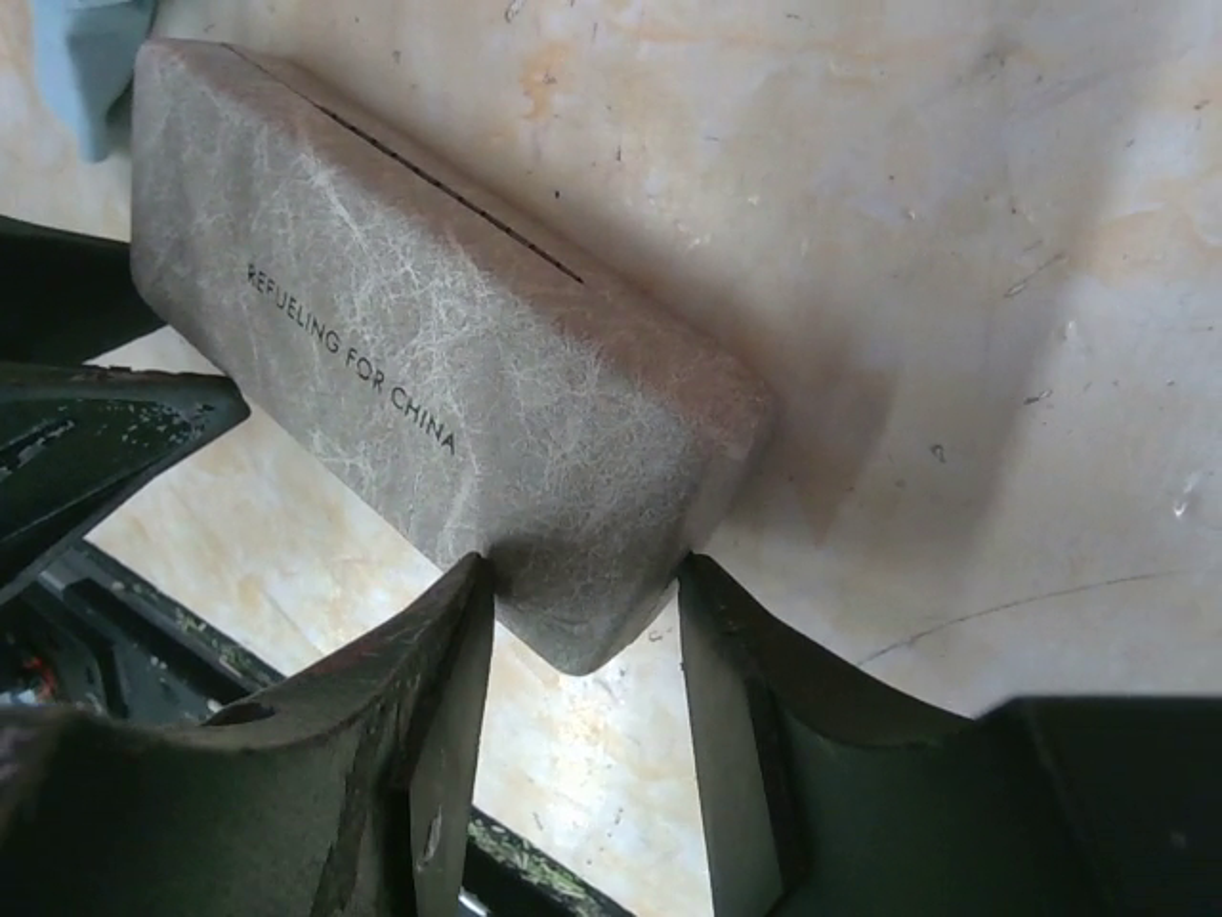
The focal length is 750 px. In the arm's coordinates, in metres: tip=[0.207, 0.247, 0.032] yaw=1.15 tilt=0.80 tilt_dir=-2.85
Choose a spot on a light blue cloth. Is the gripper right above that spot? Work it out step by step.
Light blue cloth: pixel (86, 39)
Spot straight below the gripper: (592, 566)
Gap right in the picture ≈ -0.166 m
Gap up in the picture ≈ 0.112 m
Picture right, in the arm's axes = (cos(yaw), sin(yaw)) = (cos(1.15), sin(1.15)) = (0.408, 0.913)
Picture up, in the arm's axes = (-sin(yaw), cos(yaw)) = (-0.913, 0.408)
Move = gap right × picture right + gap up × picture up = -0.166 × (0.408, 0.913) + 0.112 × (-0.913, 0.408) = (-0.170, -0.106) m
Goal = tip + move = (0.207, 0.247) + (-0.170, -0.106) = (0.037, 0.141) m
Length of the move = √((-0.170)² + (-0.106)²) = 0.200 m
Lined up (within 0.02 m)? 0.200 ≥ 0.02, so no
